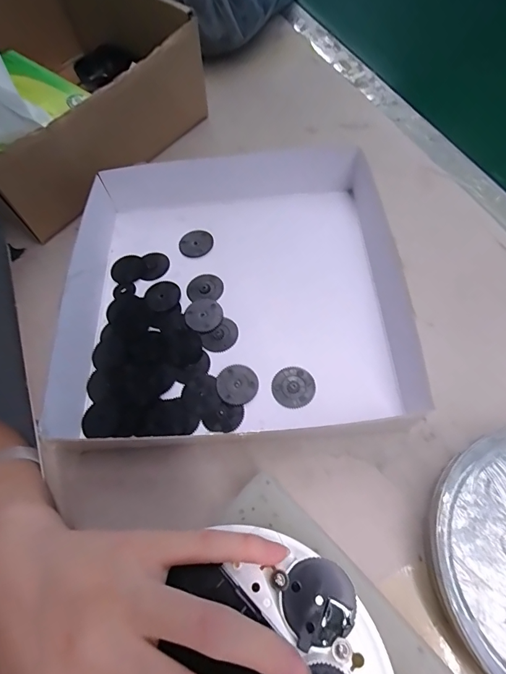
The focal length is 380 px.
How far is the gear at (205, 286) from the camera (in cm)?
28.3
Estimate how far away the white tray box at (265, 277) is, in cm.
26.5
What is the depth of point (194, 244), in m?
0.301
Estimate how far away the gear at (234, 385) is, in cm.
24.4
